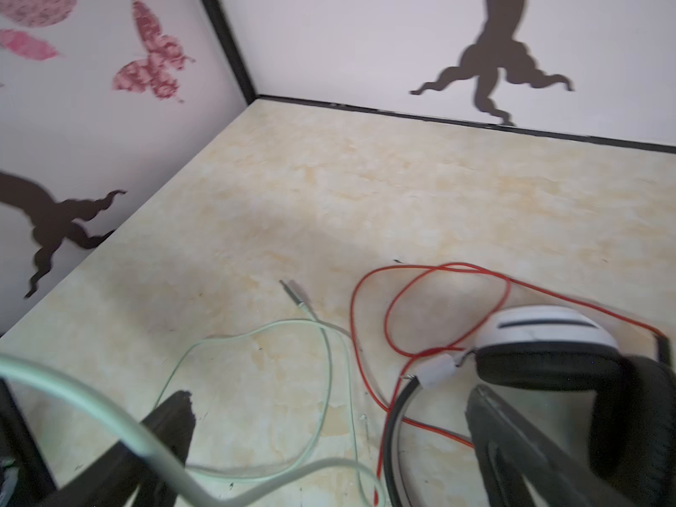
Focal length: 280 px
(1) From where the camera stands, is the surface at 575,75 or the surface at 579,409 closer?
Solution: The surface at 579,409.
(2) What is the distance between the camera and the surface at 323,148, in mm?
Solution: 559 mm.
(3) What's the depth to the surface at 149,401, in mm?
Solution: 355 mm.
